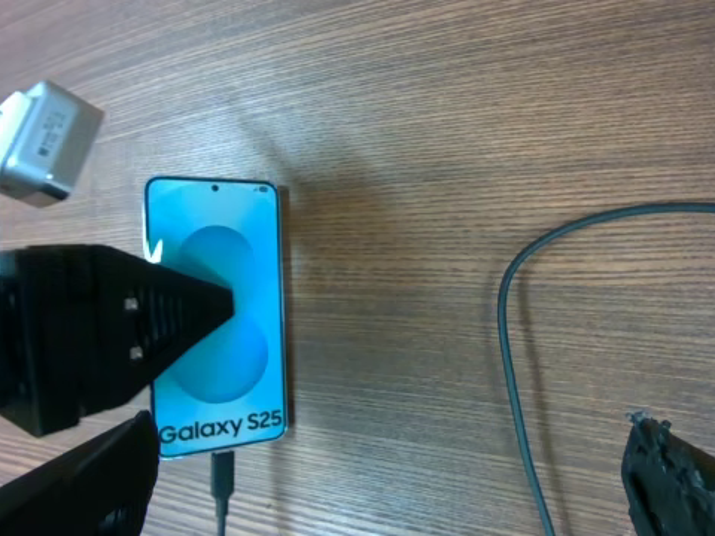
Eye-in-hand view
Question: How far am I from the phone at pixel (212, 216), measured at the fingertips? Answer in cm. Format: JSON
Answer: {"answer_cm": 18.9}

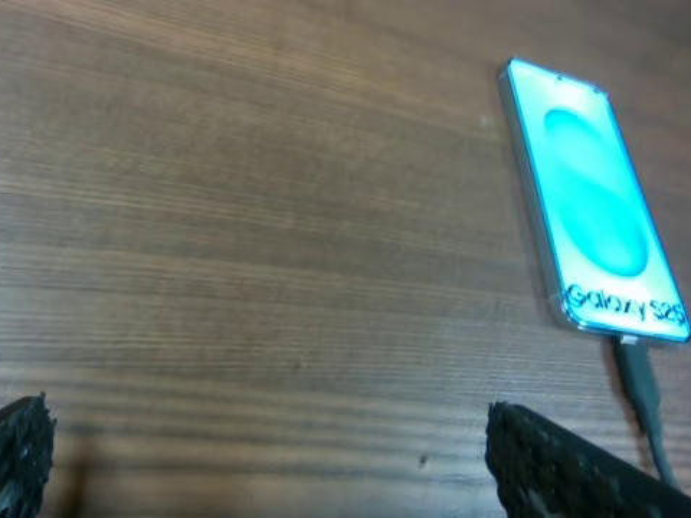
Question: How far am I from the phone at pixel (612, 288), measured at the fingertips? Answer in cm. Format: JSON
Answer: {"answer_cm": 17.4}

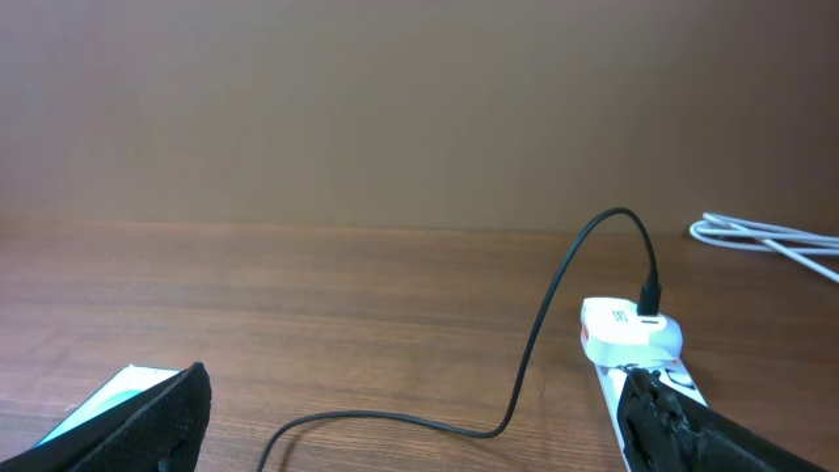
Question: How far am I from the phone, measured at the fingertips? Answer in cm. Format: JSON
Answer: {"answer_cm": 36.0}

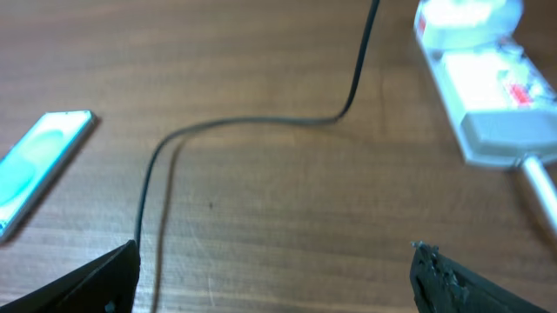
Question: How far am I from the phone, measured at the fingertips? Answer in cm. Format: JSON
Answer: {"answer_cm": 28.3}

